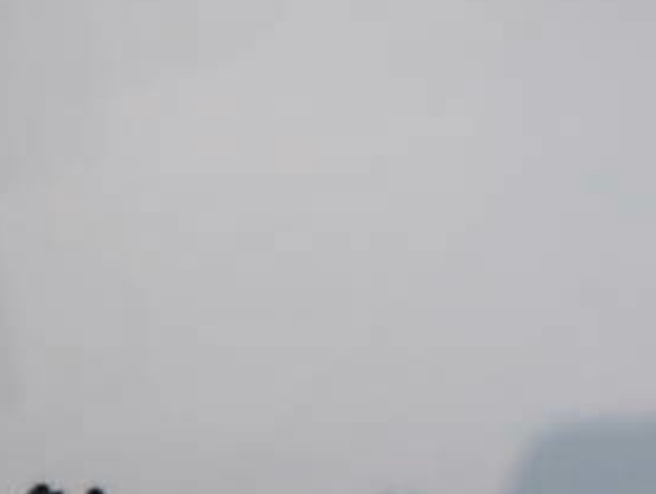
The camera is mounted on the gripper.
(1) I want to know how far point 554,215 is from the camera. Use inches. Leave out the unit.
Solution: 8.6
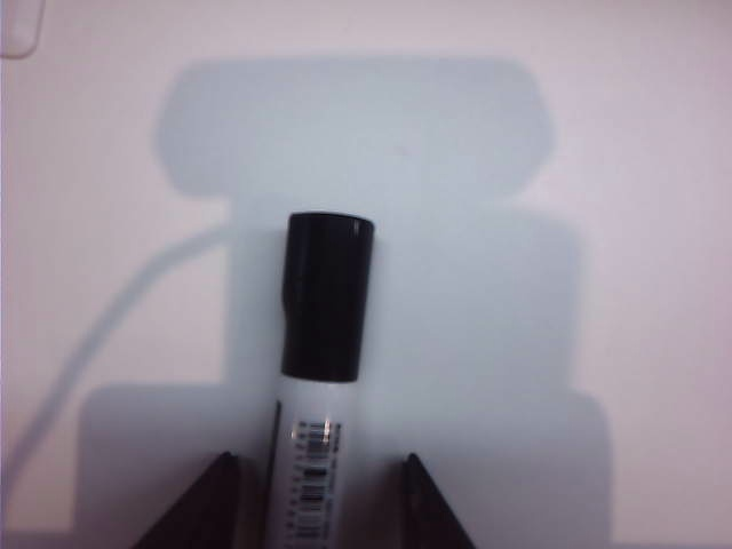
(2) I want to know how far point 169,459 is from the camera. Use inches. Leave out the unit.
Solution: 4.3
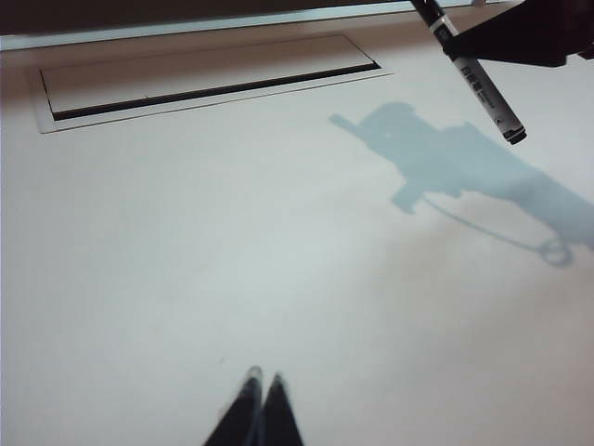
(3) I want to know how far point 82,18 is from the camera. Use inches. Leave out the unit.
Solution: 17.7
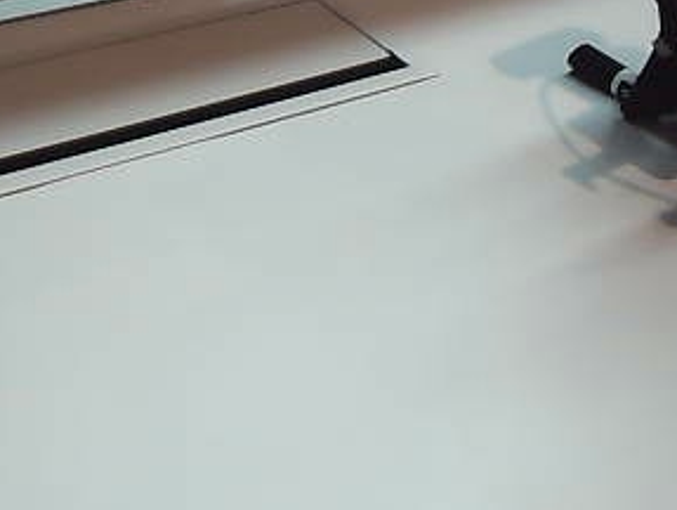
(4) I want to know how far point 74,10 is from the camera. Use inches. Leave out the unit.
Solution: 24.6
